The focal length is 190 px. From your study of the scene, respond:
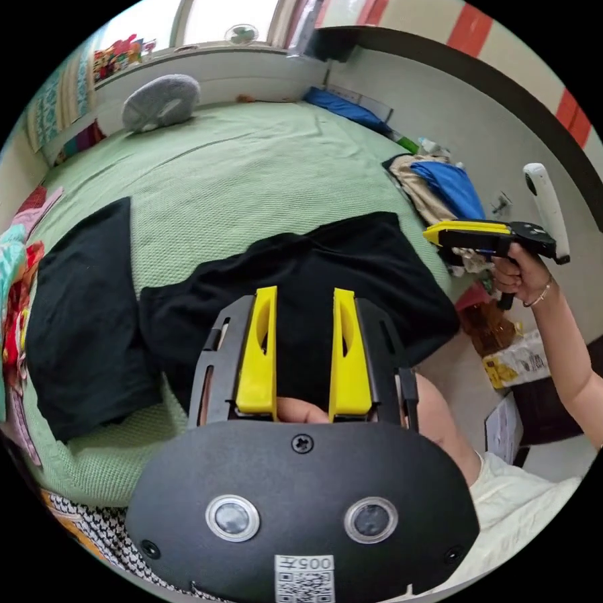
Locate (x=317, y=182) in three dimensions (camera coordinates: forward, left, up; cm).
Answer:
(44.4, -4.2, 31.4)

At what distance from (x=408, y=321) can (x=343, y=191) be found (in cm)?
36.6

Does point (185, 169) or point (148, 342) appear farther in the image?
point (185, 169)

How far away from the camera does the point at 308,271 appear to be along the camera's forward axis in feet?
1.067

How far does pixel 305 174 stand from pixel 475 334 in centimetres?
146.5

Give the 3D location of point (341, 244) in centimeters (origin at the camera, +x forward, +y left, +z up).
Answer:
(34.8, -7.6, 11.0)

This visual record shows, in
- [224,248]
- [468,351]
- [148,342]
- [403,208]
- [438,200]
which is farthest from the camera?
[468,351]

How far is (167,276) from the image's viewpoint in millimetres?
276

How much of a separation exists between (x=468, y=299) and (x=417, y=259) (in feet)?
3.020

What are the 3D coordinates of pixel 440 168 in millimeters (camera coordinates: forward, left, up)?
(381, -406, 394)

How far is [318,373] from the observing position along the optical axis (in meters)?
0.265

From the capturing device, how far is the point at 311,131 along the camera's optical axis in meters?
0.643

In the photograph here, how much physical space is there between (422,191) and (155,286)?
0.668 meters

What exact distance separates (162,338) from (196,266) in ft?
0.406

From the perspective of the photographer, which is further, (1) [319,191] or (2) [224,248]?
(1) [319,191]

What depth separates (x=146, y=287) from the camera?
0.241 metres

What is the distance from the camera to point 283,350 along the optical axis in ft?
0.876

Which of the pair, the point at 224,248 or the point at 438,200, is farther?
the point at 438,200

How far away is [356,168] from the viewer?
52.0cm

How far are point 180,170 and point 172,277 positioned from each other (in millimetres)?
361

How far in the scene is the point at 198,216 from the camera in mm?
335

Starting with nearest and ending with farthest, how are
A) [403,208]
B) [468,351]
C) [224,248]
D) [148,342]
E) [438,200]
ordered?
[148,342] → [224,248] → [438,200] → [403,208] → [468,351]

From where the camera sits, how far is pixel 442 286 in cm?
39.9
